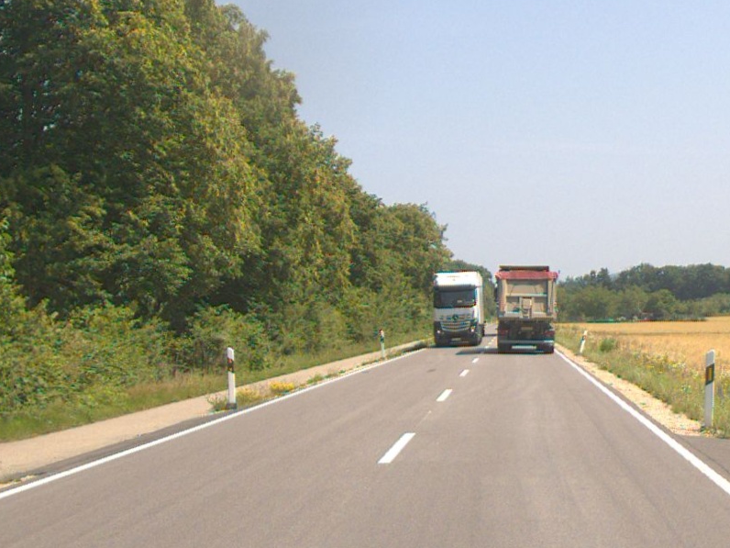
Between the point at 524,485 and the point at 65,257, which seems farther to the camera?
the point at 65,257

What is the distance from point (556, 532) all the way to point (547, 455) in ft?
19.4

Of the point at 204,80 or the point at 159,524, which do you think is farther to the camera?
the point at 204,80

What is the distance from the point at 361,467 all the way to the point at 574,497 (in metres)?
3.34

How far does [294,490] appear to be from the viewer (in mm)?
13488

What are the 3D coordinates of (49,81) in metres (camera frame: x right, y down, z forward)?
(-8.80, -5.15, 43.29)

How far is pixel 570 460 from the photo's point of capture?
15838mm

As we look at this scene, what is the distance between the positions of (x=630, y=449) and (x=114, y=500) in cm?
652

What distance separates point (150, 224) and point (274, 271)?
20166mm

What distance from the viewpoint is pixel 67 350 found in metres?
32.7

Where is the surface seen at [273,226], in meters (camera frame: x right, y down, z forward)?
(-3.65, -1.85, 61.25)

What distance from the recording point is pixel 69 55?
143 feet

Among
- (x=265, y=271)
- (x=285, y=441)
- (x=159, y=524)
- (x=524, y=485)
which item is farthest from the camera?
(x=265, y=271)

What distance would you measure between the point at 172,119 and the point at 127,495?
35.6 m

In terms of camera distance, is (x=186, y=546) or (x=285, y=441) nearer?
(x=186, y=546)

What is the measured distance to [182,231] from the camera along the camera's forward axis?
158ft

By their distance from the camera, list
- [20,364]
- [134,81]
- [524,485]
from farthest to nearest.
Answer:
[134,81]
[20,364]
[524,485]

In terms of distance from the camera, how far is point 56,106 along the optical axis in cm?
4334

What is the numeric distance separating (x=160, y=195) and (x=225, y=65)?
4920mm

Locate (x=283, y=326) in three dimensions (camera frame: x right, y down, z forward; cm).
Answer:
(-350, 217, 6523)

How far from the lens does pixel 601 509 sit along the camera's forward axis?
11.8 metres

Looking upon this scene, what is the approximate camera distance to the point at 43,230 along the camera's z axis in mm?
42306

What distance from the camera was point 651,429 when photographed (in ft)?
66.5
